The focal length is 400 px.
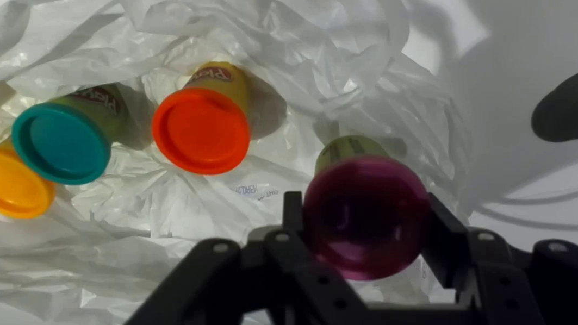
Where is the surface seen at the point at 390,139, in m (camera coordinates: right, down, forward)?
(0.060, -0.013, 0.237)

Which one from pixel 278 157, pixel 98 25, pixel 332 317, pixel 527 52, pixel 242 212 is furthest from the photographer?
pixel 242 212

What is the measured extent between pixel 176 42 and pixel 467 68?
0.165 m

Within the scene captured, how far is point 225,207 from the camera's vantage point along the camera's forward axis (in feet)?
0.979

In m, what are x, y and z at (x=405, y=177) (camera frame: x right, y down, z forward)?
(0.044, 0.006, 0.150)

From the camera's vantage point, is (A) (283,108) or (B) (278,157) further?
(B) (278,157)

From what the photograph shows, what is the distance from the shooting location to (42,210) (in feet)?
0.826

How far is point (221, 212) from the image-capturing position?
304mm

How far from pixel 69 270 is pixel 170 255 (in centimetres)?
7.5

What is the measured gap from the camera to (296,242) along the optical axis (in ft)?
0.402

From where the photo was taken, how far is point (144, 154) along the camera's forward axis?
279mm

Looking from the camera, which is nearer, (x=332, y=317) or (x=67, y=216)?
(x=332, y=317)

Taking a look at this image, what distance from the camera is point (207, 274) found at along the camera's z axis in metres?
0.105

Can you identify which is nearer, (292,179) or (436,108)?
(436,108)

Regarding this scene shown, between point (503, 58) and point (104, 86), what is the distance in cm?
23.8

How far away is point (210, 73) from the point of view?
223 mm

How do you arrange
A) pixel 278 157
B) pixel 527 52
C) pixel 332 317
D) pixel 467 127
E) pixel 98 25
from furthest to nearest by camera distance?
pixel 278 157 → pixel 467 127 → pixel 527 52 → pixel 98 25 → pixel 332 317

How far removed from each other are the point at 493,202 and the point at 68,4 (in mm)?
291

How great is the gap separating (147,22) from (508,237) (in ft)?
0.963

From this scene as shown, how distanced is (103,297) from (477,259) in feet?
0.852

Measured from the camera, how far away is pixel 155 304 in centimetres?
9.4

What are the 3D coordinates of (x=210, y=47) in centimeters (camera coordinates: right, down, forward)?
(-4.4, -6.5, 22.5)

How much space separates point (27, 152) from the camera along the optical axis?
0.225 metres
